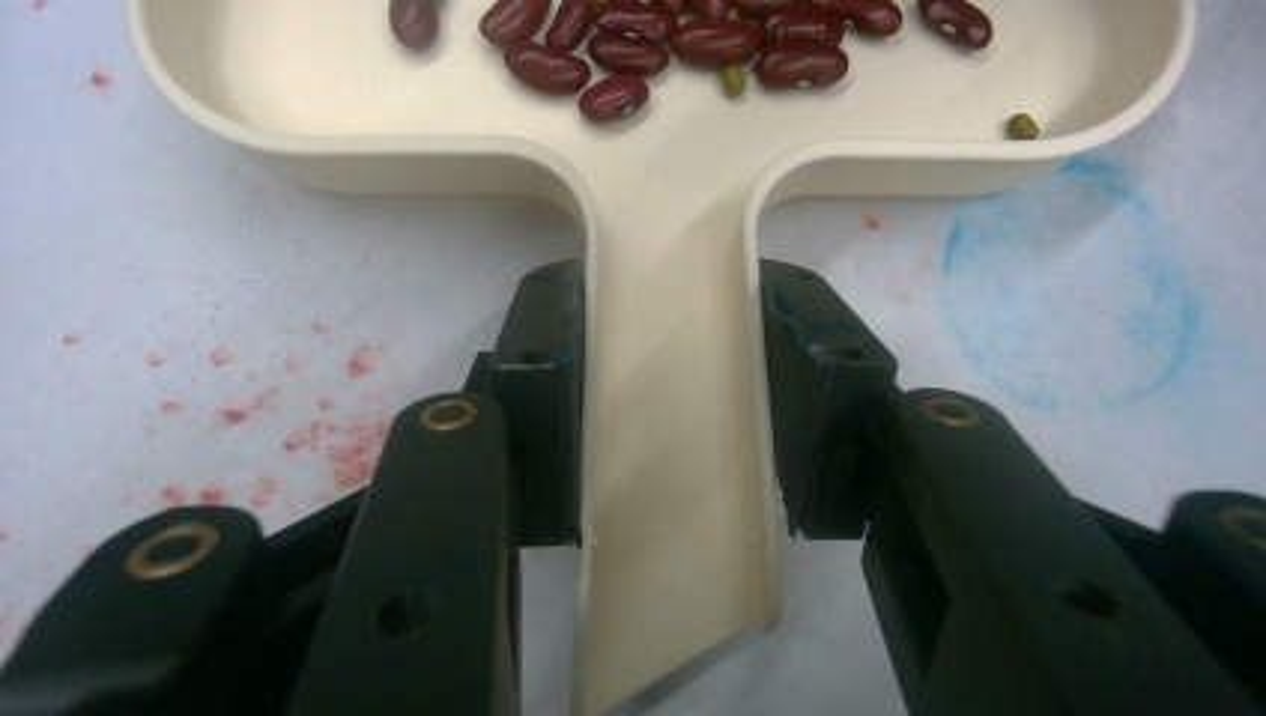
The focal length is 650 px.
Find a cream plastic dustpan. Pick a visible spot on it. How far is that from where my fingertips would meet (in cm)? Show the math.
Where the fingertips would meet: pixel (661, 330), depth ≈ 10.8 cm
Cream plastic dustpan: pixel (374, 120), depth ≈ 11.5 cm
Forward = object depth − fingertip depth = 11.5 − 10.8 = 0.7 cm
Right of the fingertips ≈ -5.1 cm
Down from the fingertips ≈ -3.8 cm
Distance = √(forward² + right² + down²) = √(0.7² + (-5.1)² + (-3.8)²) = 6.4 cm
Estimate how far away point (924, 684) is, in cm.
6.1
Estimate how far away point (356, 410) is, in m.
0.12
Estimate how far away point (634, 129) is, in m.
0.11
